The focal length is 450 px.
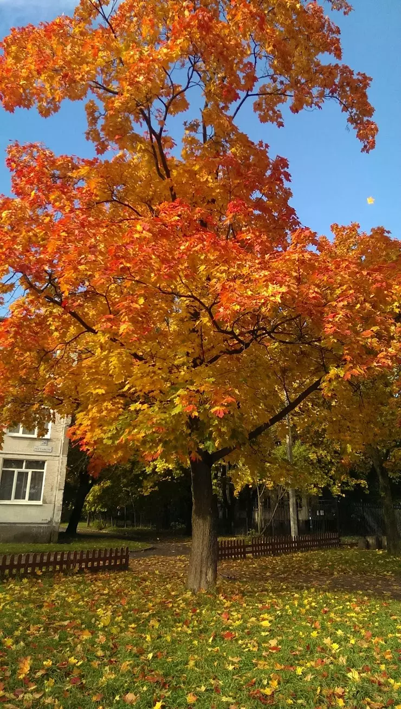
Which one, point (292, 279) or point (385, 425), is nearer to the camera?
point (292, 279)

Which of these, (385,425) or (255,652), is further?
(385,425)

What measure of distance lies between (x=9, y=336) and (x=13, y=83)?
173 inches

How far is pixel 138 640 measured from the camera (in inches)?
206

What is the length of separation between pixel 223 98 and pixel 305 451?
53.1ft

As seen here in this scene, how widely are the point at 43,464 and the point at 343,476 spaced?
14.6 metres

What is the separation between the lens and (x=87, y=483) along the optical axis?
84.8 ft

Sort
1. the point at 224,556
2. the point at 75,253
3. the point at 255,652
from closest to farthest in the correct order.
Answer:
the point at 255,652, the point at 75,253, the point at 224,556

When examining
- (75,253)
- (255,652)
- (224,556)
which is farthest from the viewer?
(224,556)

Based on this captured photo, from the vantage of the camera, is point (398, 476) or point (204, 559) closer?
point (204, 559)

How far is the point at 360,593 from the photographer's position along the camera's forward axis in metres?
9.02

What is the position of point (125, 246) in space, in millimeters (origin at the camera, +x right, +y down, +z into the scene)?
(-976, -1412, 5949)

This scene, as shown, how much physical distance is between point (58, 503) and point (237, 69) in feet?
67.9

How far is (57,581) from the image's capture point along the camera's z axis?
32.4 ft

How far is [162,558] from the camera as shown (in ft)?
55.5

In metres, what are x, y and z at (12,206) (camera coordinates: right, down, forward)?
(-2.97, -2.35, 7.18)

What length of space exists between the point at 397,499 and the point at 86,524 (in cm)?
2880

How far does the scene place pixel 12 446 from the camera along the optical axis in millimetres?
22422

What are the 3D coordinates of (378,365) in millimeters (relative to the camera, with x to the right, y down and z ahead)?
(2358, 151, 6020)

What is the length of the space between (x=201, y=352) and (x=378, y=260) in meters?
3.98

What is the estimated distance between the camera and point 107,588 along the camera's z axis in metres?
8.92

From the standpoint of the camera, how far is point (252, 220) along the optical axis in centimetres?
811

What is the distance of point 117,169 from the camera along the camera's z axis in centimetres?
829
